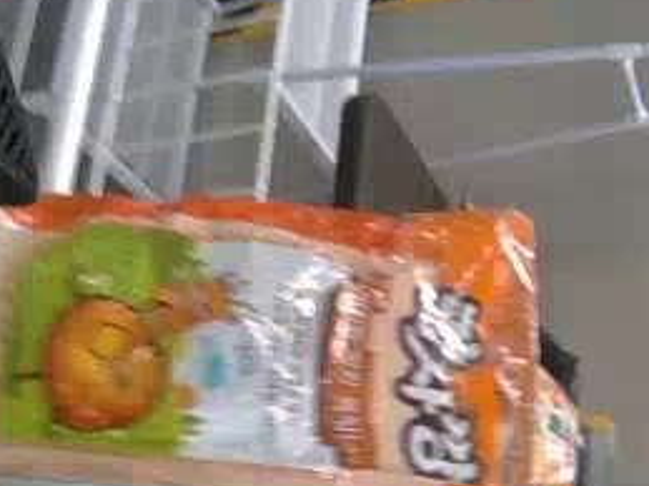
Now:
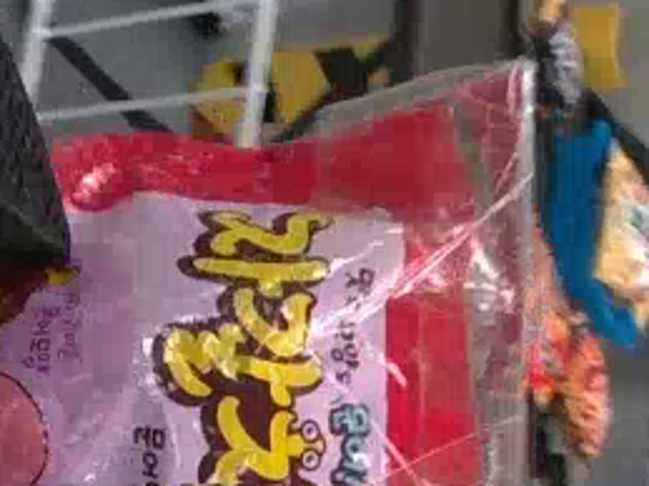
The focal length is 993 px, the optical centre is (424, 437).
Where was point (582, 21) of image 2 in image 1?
hidden
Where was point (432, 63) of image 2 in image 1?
hidden
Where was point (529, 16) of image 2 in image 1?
hidden
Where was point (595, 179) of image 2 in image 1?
hidden
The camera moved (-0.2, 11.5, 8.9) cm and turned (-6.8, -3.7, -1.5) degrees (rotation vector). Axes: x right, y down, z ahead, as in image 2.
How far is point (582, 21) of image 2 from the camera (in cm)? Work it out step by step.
Match in image 1: hidden, so can't triangulate
Estimated depth ≈ 152.6 cm
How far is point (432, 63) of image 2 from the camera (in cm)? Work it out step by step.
Match in image 1: hidden, so can't triangulate
Estimated depth ≈ 104.8 cm
